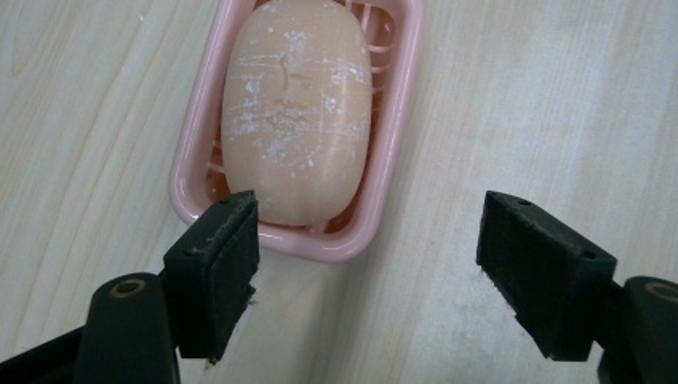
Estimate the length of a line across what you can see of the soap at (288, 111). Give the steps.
Actual size ≈ 5.6 cm
Edge pixels: (222, 107), (369, 116)
Apparent size = √((369 − 222)² + (116 − 107)²) = 147 px
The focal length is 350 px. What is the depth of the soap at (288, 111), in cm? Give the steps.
Depth = focal length × actual size / apparent size = 350 × 5.6 / 147 = 13.3 cm
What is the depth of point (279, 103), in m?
0.13
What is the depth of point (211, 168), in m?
0.15
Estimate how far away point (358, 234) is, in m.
0.13
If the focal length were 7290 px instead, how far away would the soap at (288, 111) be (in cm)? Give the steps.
Depth = focal length × actual size / apparent size = 7290 × 5.6 / 147 = 277.7 cm
